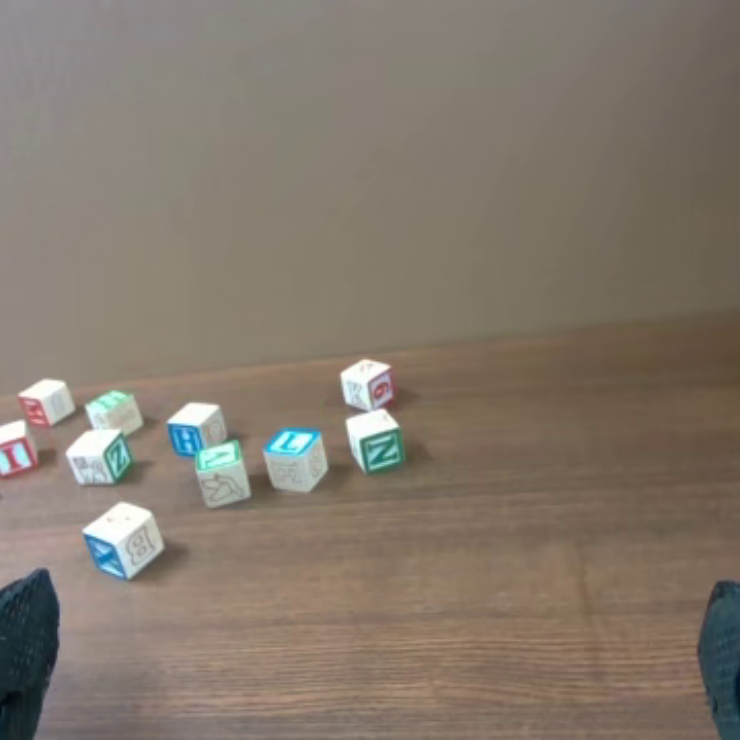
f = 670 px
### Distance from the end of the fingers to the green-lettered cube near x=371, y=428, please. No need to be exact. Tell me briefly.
About 14 inches.

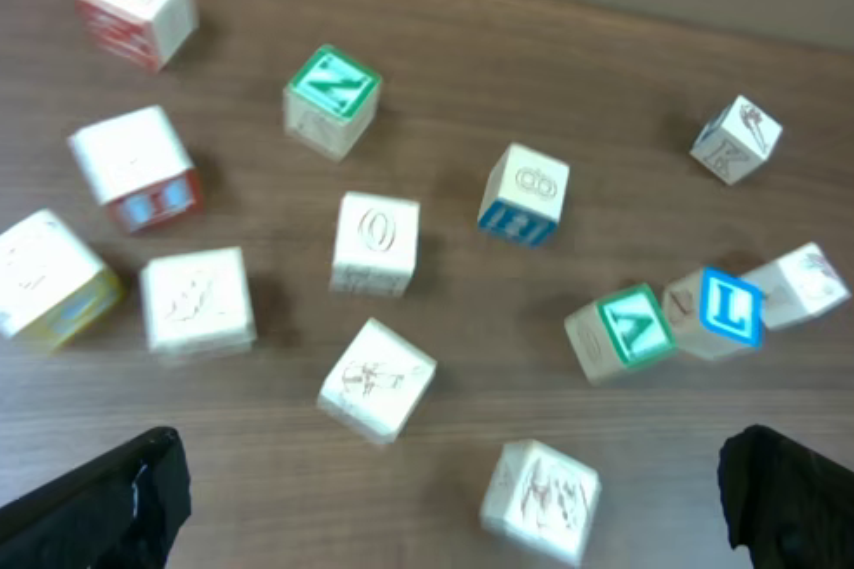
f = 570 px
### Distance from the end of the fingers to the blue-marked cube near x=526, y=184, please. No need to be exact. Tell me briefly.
About 7 inches.

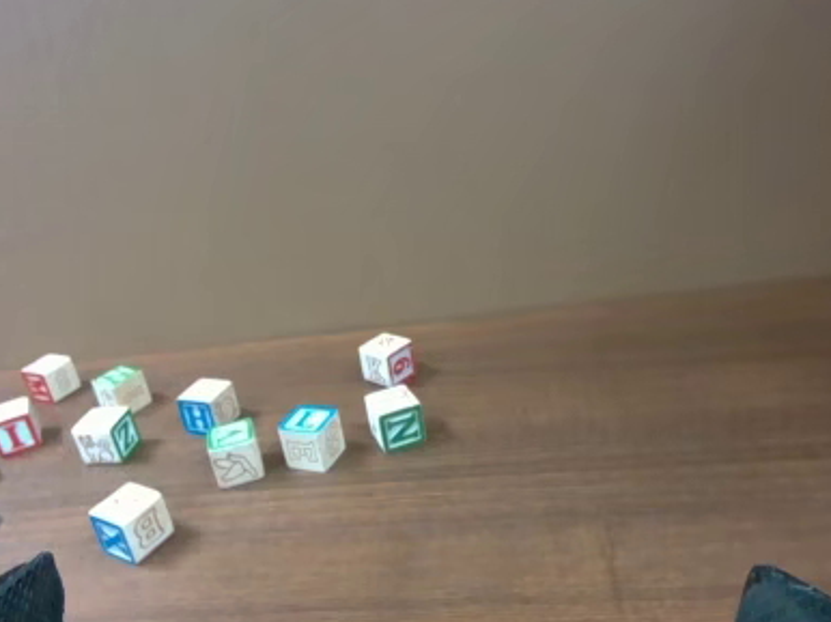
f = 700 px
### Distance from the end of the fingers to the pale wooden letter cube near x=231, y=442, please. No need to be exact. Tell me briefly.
About 14 inches.

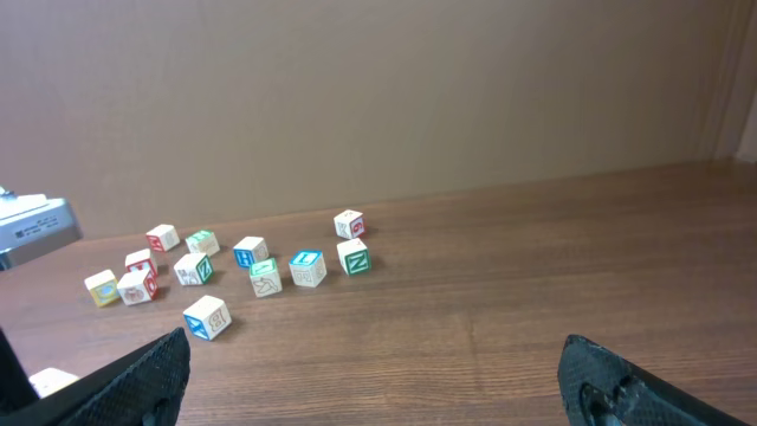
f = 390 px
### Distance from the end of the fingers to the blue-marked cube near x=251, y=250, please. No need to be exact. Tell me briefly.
About 17 inches.

